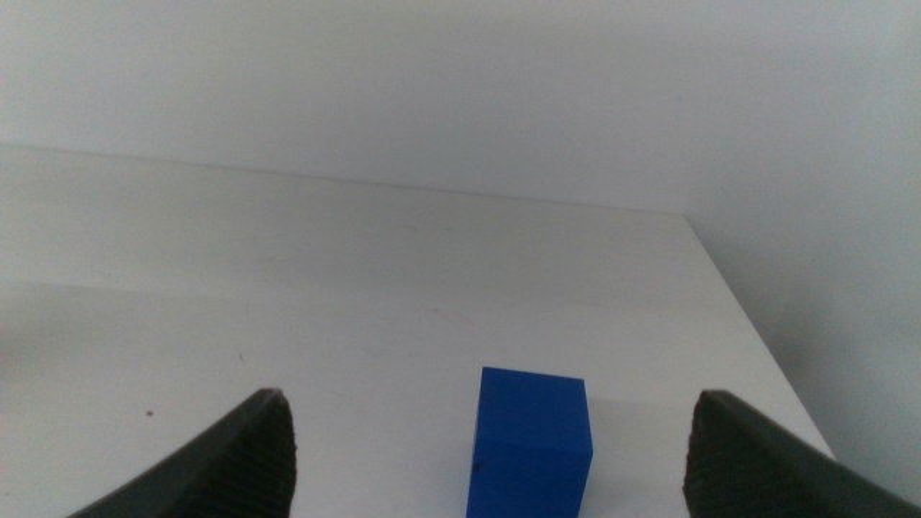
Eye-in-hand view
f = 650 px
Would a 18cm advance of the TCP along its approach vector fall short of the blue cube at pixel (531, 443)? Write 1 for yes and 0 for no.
0
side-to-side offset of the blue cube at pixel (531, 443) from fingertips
Probably 23mm right.
